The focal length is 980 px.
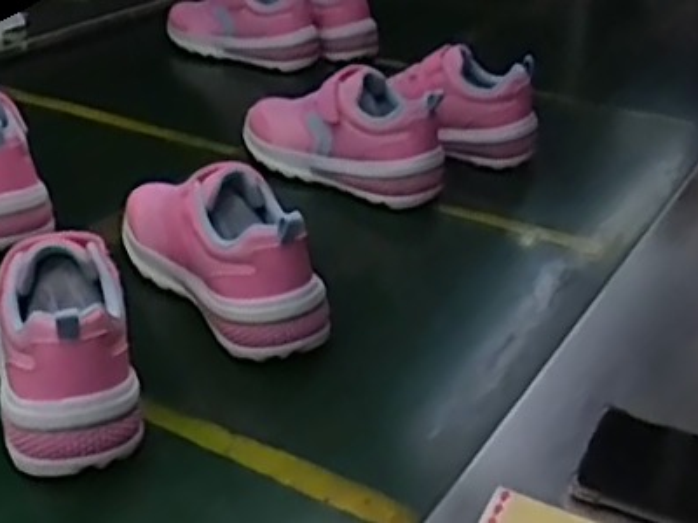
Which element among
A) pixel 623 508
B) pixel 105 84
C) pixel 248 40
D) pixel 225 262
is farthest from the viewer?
pixel 105 84

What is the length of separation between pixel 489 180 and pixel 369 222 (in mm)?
146

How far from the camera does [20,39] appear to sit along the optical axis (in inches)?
45.35

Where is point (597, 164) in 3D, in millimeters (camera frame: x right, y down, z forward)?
(322, -126, 1280)

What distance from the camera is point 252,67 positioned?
1163 millimetres

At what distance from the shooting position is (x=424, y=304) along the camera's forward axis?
855 millimetres

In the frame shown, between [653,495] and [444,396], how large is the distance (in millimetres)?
393

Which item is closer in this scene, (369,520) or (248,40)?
(369,520)

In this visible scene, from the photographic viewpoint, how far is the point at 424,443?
89.8 centimetres

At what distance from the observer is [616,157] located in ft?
4.04

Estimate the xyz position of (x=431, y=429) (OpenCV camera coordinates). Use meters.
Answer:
(0.075, 0.153, 0.891)

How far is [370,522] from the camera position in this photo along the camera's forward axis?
1.677ft

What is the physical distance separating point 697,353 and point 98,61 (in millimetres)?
883

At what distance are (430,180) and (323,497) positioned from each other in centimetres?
36.4

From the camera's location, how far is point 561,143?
4.433 feet

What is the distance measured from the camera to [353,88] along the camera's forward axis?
0.83m

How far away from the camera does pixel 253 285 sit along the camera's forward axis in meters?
0.61

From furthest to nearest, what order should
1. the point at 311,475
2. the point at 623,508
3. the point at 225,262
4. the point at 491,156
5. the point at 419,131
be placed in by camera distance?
the point at 491,156
the point at 419,131
the point at 225,262
the point at 311,475
the point at 623,508

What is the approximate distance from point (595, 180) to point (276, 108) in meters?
0.55

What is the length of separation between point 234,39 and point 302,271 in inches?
23.34

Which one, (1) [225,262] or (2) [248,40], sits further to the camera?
(2) [248,40]

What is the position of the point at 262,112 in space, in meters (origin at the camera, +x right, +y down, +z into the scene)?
(-0.079, -0.137, 0.894)

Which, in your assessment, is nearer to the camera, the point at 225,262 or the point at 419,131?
the point at 225,262
